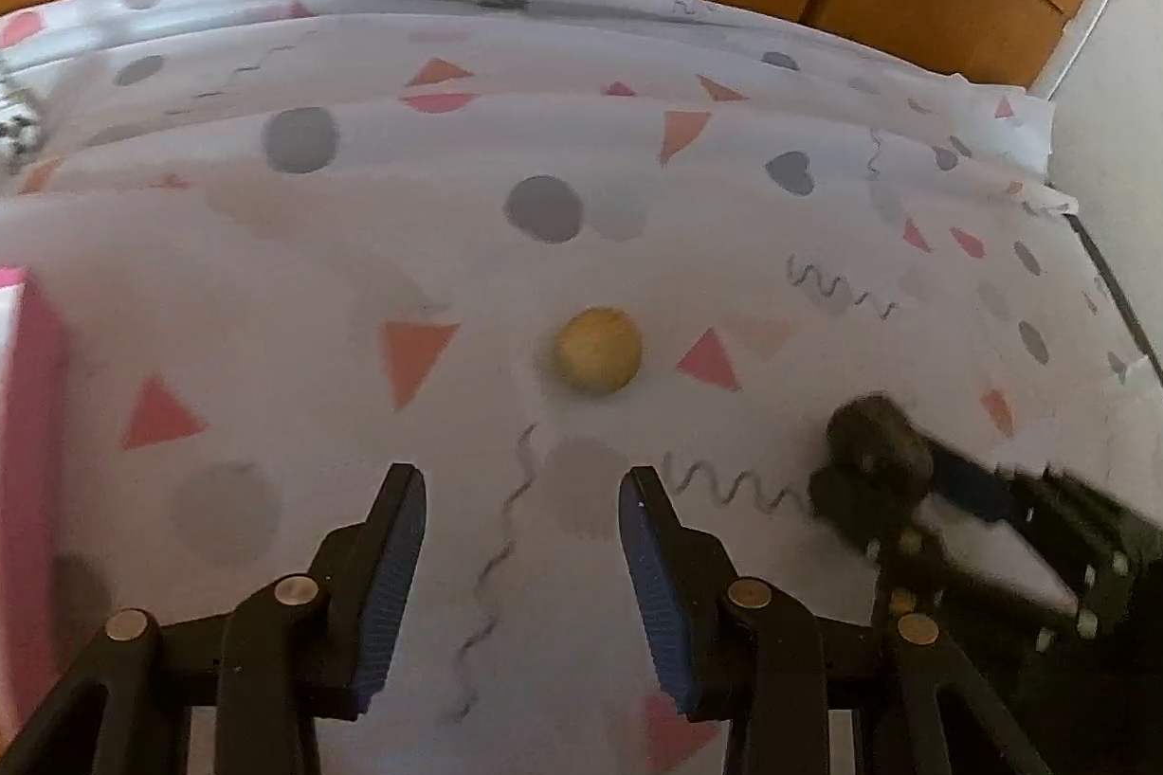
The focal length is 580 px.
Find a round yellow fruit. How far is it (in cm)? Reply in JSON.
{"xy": [598, 349], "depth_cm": 17.4}
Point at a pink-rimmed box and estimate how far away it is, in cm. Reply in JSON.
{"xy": [36, 423], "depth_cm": 11.9}
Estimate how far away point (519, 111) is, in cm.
22.3
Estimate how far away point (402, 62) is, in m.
0.264
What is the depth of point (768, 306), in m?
0.220
